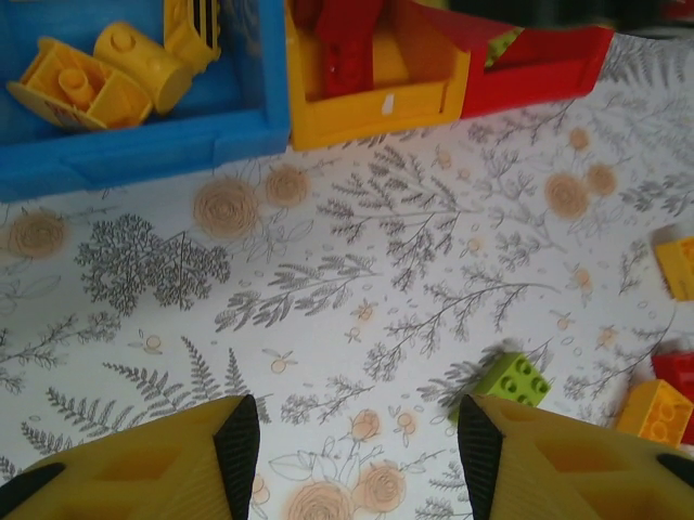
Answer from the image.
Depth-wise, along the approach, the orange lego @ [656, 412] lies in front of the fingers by 6 in.
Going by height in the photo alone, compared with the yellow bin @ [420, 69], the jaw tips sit lower.
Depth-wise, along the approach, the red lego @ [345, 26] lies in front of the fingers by 9 in.
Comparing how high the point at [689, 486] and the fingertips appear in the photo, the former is lower.
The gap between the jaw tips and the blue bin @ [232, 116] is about 7 in.
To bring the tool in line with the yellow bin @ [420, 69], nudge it right.
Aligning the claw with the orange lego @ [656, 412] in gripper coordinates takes 8 in right and 6 in down.
